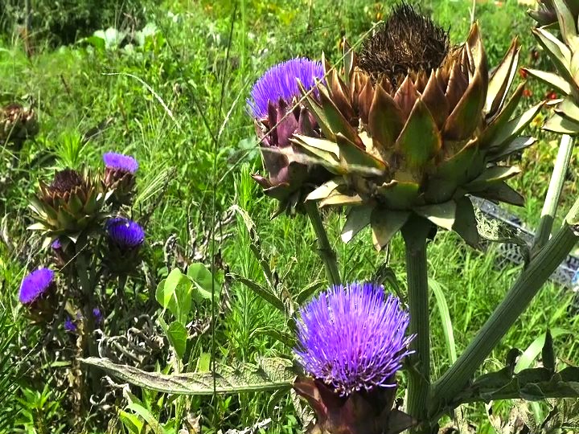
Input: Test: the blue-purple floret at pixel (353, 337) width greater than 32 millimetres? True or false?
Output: true
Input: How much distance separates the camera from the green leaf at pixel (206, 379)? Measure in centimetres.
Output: around 61.9 centimetres
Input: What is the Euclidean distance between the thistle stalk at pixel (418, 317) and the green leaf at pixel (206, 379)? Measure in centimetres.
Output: around 13.8 centimetres
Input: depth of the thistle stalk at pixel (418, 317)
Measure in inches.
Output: around 24.2 inches
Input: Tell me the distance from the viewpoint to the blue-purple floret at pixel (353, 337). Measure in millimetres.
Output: around 567 millimetres
